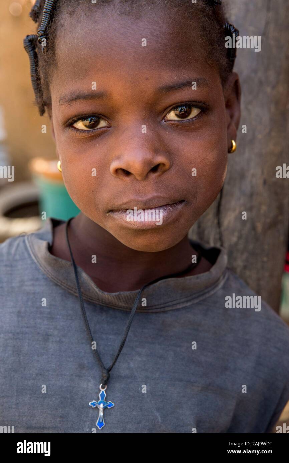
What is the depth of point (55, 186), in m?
1.11
